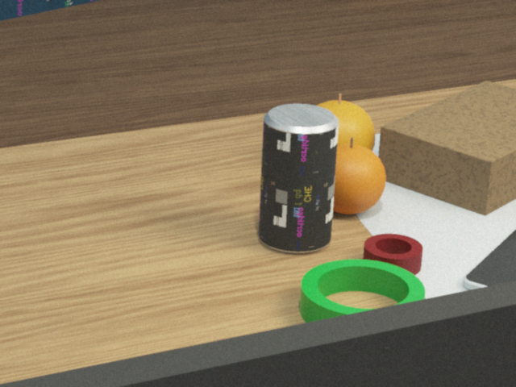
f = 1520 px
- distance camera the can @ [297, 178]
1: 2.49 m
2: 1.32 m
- 2
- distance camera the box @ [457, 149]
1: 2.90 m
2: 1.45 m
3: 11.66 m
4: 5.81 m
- 2
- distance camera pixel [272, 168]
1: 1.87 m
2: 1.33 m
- 2
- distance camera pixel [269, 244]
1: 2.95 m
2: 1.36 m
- 2
